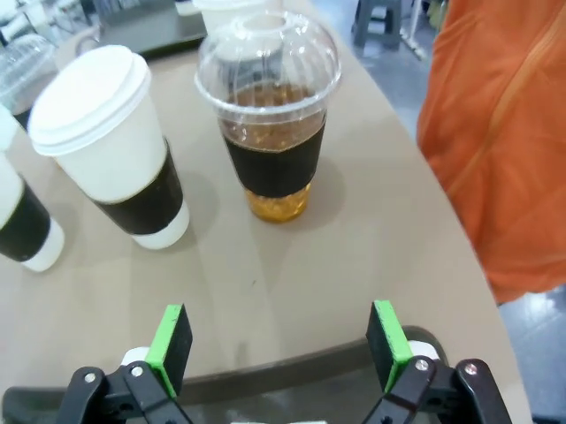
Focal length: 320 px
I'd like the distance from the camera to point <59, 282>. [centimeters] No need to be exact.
27 centimeters

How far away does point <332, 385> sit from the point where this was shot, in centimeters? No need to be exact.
22 centimeters

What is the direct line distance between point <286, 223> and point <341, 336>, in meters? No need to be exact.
0.11 meters

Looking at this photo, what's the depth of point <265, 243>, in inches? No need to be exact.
11 inches

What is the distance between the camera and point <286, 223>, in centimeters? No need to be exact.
29 centimeters

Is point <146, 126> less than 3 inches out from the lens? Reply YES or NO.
NO

